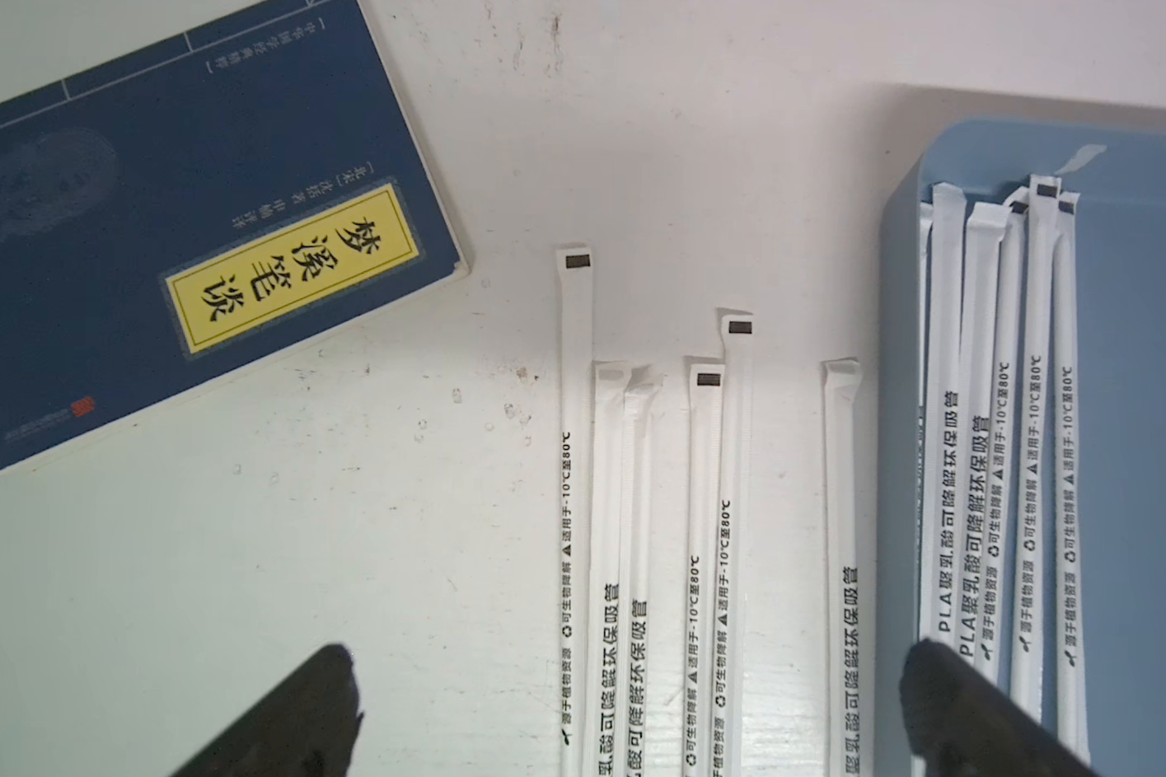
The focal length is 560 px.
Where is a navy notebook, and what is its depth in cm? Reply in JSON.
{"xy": [189, 206], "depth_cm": 21.5}
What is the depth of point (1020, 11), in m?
0.254
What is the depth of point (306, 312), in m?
0.213
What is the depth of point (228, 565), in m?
0.214
